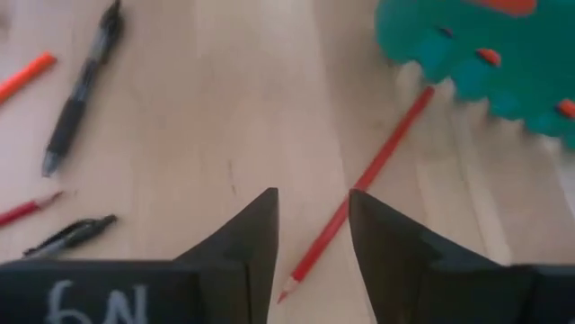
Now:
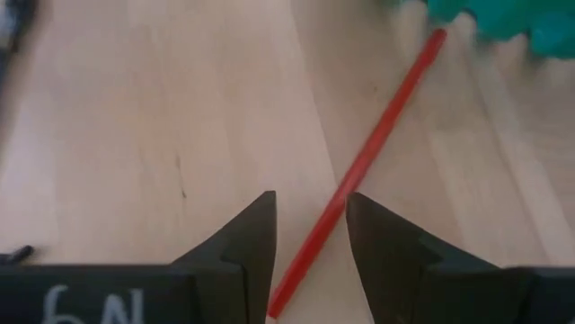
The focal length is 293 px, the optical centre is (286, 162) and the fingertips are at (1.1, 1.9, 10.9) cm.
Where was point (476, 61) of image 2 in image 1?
[453, 114]
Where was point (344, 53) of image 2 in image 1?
[359, 95]
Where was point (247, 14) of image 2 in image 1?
[288, 57]
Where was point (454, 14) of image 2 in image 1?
[441, 78]
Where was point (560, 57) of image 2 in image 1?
[509, 119]
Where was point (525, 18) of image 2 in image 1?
[486, 90]
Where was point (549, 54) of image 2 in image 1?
[502, 117]
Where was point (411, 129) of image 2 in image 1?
[404, 157]
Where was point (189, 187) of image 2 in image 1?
[239, 188]
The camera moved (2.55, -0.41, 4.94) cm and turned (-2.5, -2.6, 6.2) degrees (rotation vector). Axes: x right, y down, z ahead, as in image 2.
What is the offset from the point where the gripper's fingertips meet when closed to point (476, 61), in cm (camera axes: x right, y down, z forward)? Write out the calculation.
In image 1: (453, 114)
Lens distortion: small
With the camera's turn undone = (453, 114) rotated by (2.5, 2.6, -6.2) degrees = (466, 80)
Shift in y = 80 - 61 = 19 px
Pixels from centre = 80 - 162 = -82 px
Depth = (focal length · move down - pixels from centre · move ahead) / shift = (293 · (-0.41) - (-82) · 4.94) / 19 = (-120.13 - (-405.08)) / 19 = 284.95 / 19 = 15.0 cm
Right of the camera ≈ 9.9 cm
Down from the camera ≈ -5.2 cm
From the fingertips = (right, down, depth) - fingertips = (9.9, -5.2, 15.0) - (1.1, 1.9, 10.9) = (8.8, -7.1, 4.1) cm
Would the fingertips close on that exact spot? no
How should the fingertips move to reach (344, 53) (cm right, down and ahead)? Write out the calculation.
In image 1: (359, 95)
Lens distortion: small
With the camera's turn undone = (359, 95) rotated by (2.5, 2.6, -6.2) degrees = (366, 72)
Shift in x = 366 - 344 = 22 px
Pixels from centre = 366 - 286 = 80 px
Depth = (focal length · move right - pixels from centre · move ahead) / shift = (293 · 2.55 - 80 · 4.94) / 22 = (747.15 - 395.2) / 22 = 351.95 / 22 = 16.0 cm
Right of the camera = (x - centre x) · depth / focal length = (344 - 286) · 16.0 / 293 = 3.2 cm
Down from the camera = (y - centre y) · depth / focal length = (53 - 162) · 16.0 / 293 = -6.0 cm
From the fingertips = (right, down, depth) - fingertips = (3.2, -6.0, 16.0) - (1.1, 1.9, 10.9) = (2.1, -7.9, 5.1) cm
Would the fingertips close on that exact spot? no
